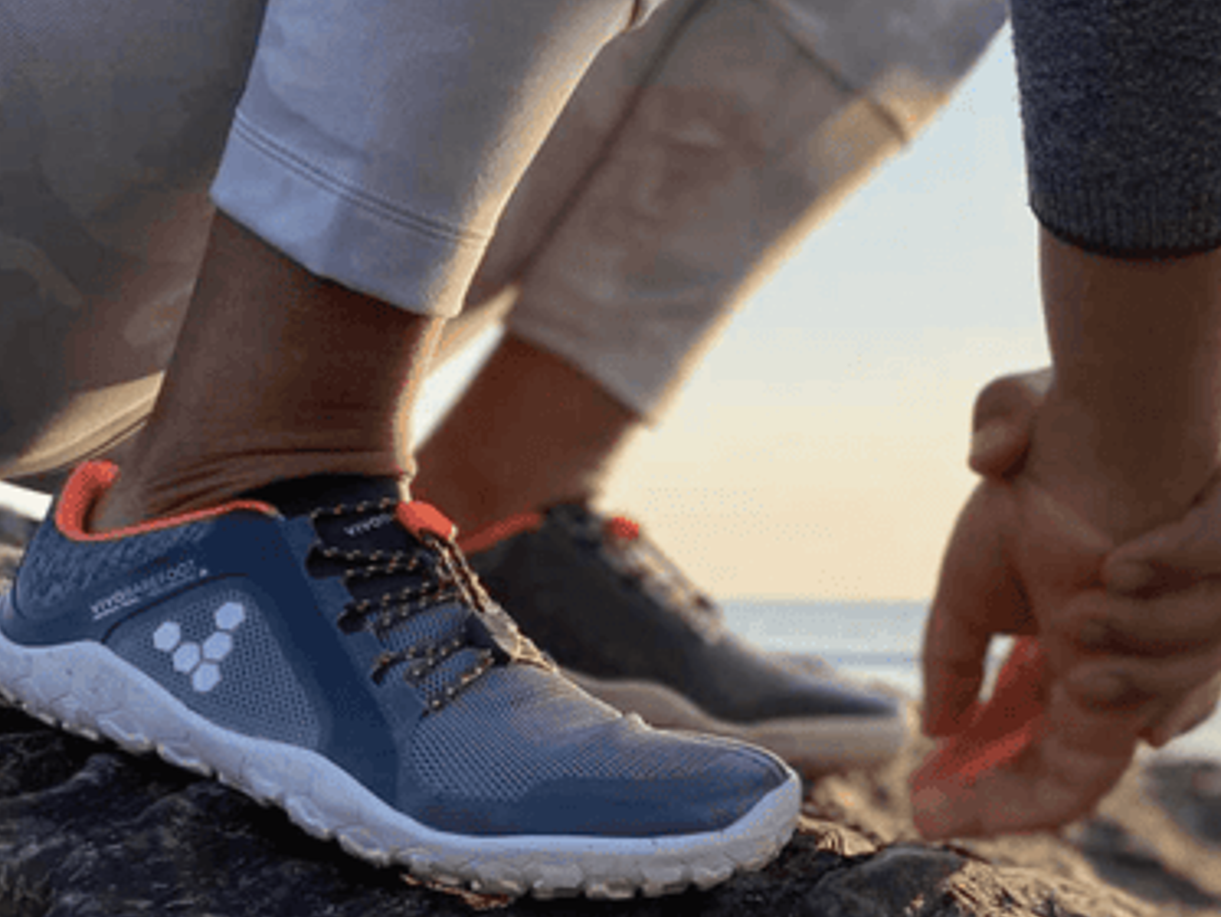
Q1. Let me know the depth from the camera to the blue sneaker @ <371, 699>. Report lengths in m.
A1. Approximately 0.855m

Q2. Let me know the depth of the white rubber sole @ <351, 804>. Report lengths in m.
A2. Approximately 0.834m

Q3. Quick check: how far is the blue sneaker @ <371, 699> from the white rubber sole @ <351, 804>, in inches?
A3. Approximately 1.5in

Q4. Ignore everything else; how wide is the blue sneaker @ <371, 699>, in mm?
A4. Approximately 109mm

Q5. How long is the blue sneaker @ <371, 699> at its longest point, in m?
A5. Approximately 0.261m

